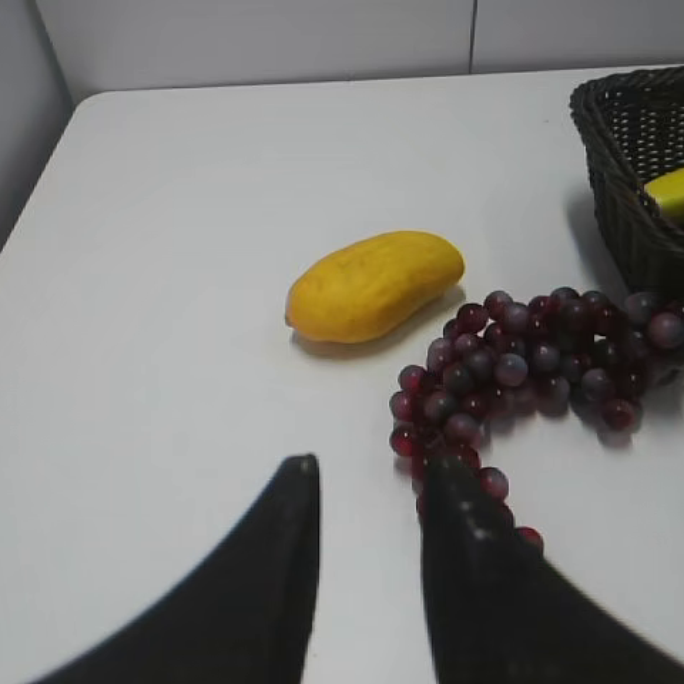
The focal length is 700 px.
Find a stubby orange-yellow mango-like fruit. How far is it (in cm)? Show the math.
Pixel: (372, 285)
Opposite edges: (298, 334), (443, 238)
Apparent size = sqrt((443 - 298)^2 + (334 - 238)^2) = 174 px
True size ≈ 11.3 cm
Distance = focal length * true size / apparent size = 700 * 11.3 / 174 = 45.5 cm
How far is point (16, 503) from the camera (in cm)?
37.5
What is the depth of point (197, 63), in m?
0.69
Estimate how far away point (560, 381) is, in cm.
39.4
